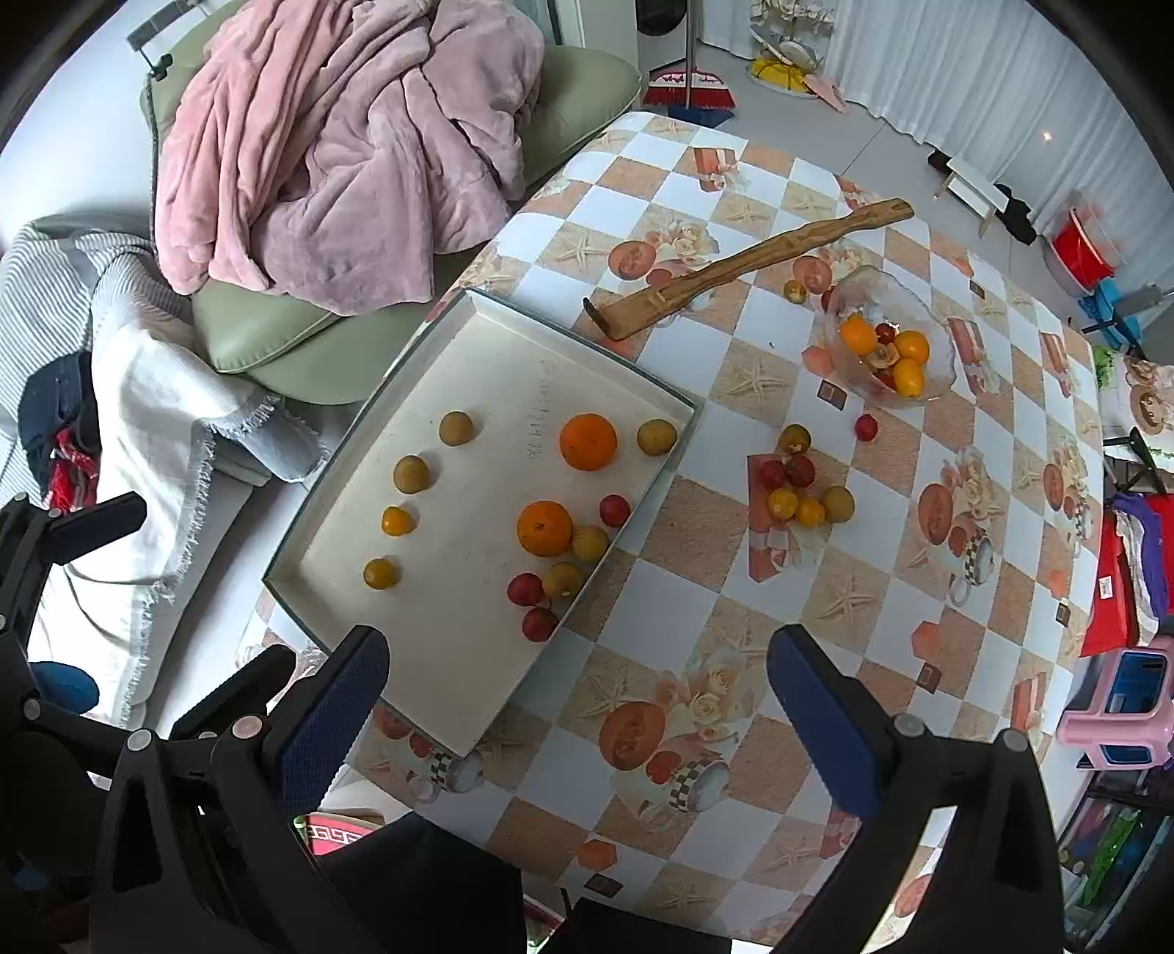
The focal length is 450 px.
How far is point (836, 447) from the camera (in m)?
0.31
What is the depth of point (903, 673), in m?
0.26
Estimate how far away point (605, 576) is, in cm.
30.9
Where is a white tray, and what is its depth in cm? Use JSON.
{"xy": [495, 362], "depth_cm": 34.6}
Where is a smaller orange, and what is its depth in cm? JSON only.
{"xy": [862, 339], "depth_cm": 29.7}
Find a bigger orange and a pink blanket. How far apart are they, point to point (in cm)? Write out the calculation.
Bigger orange: at (588, 442), depth ≈ 29.6 cm
Pink blanket: at (266, 200), depth ≈ 43.5 cm
Offset in the image plane ≈ 61.6 cm
Depth offset = 43.5 − 29.6 = 13.9 cm
Distance = √(offset in the image plane² + depth offset²) = √(61.6² + 13.9²) = 63.1 cm
